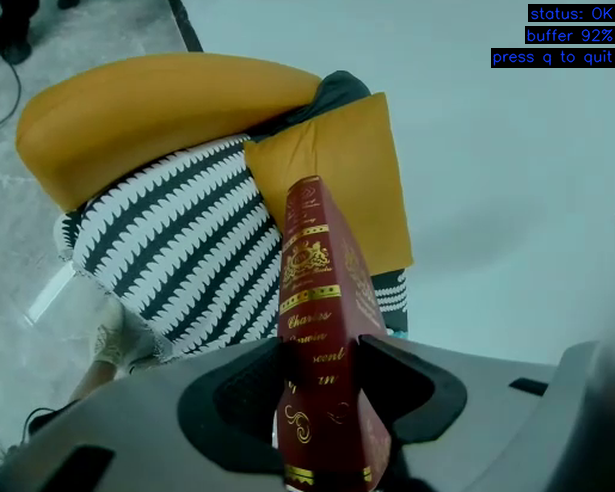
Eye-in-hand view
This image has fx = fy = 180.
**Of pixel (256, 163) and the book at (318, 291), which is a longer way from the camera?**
pixel (256, 163)

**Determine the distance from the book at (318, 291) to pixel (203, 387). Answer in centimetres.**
6.8

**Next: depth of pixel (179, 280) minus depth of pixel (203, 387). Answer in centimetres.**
25.5

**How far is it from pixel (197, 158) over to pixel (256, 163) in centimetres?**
11.7

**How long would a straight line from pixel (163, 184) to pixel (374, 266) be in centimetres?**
49.6

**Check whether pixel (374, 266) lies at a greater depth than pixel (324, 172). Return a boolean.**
True

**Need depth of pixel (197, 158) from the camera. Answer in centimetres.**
29.9

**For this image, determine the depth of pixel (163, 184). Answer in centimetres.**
26.5

